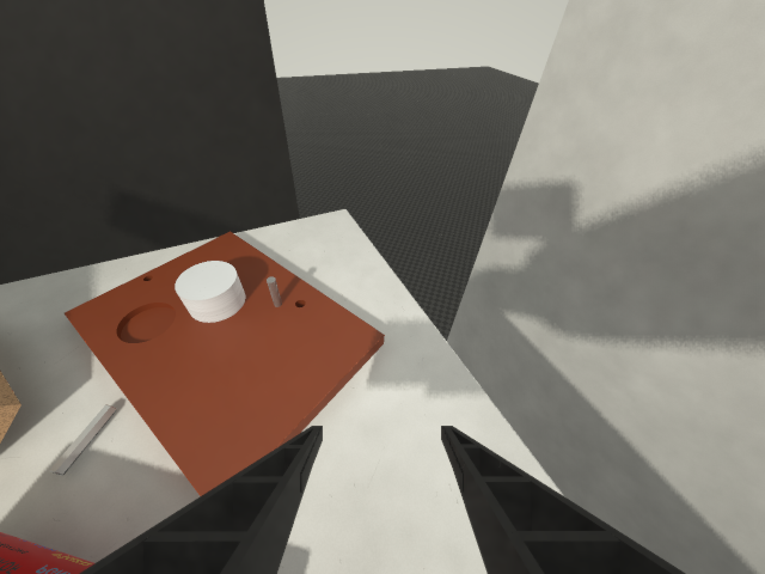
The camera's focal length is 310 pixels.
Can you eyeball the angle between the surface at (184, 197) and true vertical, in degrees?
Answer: 0
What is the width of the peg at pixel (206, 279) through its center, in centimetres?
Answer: 4.1
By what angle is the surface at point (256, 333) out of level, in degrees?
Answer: 0
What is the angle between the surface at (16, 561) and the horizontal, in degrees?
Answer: 56
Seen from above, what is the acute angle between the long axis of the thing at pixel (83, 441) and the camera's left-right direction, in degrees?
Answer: 78
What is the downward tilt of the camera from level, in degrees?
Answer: 46
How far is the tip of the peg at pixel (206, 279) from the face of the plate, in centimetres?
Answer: 2.5
